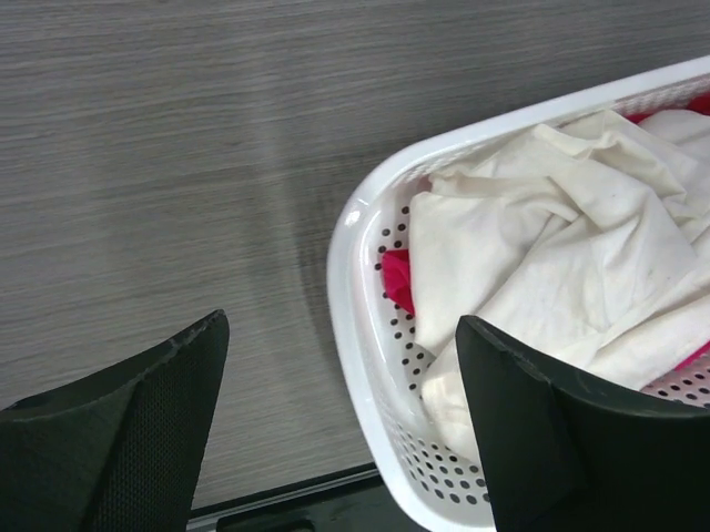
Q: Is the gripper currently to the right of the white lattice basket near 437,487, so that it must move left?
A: no
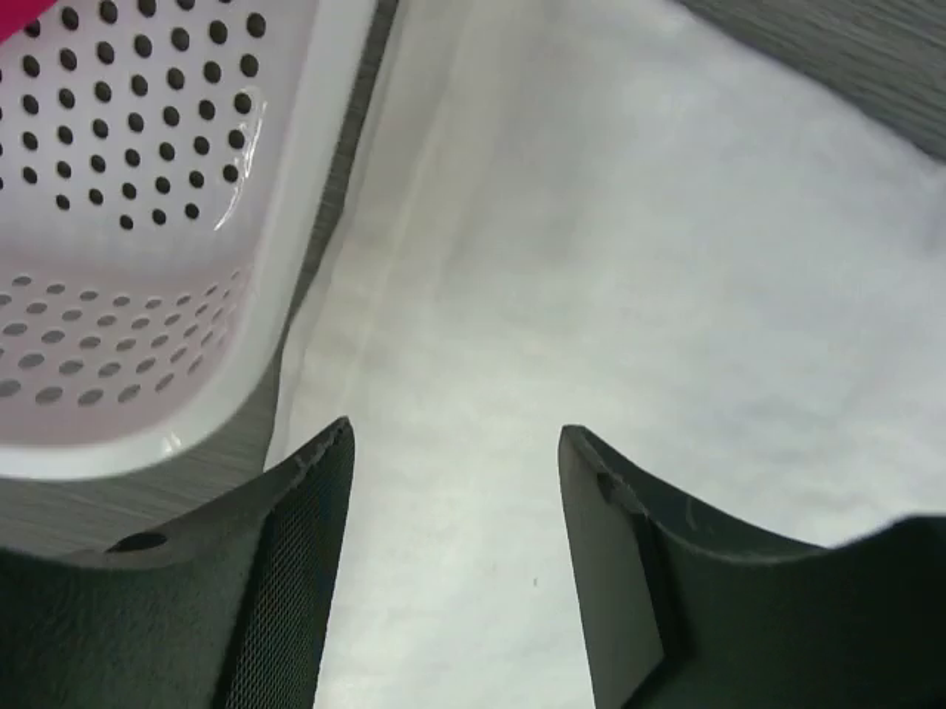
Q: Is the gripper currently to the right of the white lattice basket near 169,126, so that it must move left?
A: yes
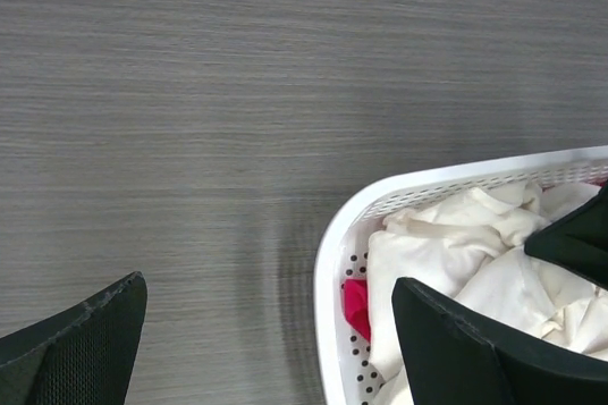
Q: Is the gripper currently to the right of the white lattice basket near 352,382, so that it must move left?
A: no
